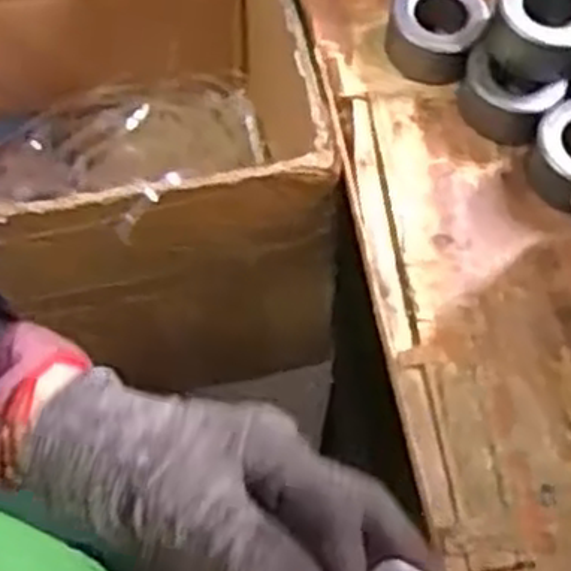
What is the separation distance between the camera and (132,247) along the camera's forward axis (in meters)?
0.648

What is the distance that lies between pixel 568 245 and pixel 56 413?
0.338 metres

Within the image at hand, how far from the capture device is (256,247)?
0.706 m

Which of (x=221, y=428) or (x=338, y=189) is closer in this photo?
(x=221, y=428)

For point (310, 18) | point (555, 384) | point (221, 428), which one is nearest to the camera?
point (221, 428)

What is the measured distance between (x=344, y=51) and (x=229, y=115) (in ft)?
1.066

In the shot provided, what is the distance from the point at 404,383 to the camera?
1.857ft

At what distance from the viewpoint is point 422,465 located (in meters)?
0.547

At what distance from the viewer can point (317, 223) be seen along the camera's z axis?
2.203 ft

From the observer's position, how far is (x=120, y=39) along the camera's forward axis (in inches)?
36.15

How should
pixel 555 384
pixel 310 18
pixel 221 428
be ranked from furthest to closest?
pixel 310 18 > pixel 555 384 > pixel 221 428

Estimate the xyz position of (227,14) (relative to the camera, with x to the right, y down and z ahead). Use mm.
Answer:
(-51, -243, 922)

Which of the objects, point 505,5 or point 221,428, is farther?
point 505,5

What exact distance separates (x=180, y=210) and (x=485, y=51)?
0.683 feet

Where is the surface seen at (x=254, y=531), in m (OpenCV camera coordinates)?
(-0.010, 0.083, 0.355)

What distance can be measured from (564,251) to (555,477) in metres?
0.137

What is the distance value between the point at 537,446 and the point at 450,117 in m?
0.217

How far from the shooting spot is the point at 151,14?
0.901 meters

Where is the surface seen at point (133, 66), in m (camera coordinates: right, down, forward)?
(-0.139, -0.201, 0.950)

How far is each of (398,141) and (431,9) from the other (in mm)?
89

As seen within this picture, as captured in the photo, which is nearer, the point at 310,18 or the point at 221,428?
the point at 221,428

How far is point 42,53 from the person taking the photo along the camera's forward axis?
2.961ft

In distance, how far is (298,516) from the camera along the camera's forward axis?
37.5cm
